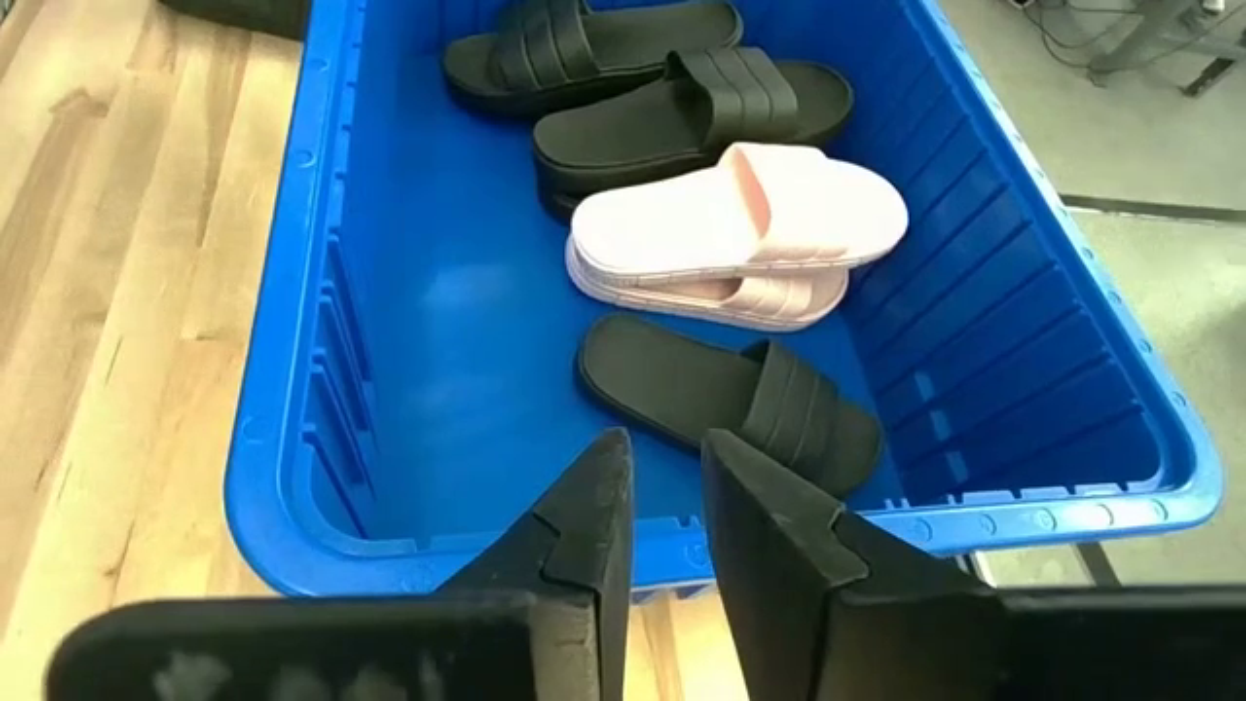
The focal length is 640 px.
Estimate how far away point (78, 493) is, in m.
0.370
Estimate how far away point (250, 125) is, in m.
0.541
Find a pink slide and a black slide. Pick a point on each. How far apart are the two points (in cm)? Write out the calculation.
Pink slide: at (785, 213), depth ≈ 44.7 cm
Black slide: at (694, 388), depth ≈ 45.9 cm
Offset across the image ≈ 13.9 cm
Depth offset = 45.9 - 44.7 = 1.2 cm
Distance = sqrt(offset across the image^2 + depth offset^2) = sqrt(13.9^2 + 1.2^2) = 14.0 cm
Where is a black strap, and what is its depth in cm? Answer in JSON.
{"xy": [754, 108], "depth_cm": 48.9}
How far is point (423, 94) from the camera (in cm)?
58.9
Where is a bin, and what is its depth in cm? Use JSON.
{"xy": [417, 417], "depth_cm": 43.2}
